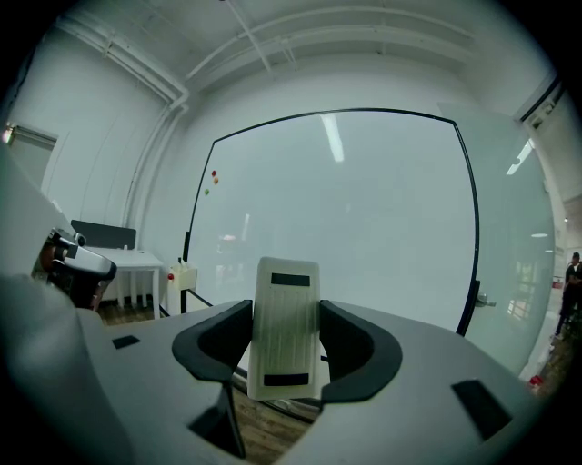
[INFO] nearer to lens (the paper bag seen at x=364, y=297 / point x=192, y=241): No paper bag in view
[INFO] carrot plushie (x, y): Carrot plushie not visible
[INFO] camera range gap point x=166, y=283 over point x=398, y=221: 20 in
[INFO] camera range to point x=279, y=337: 3 in
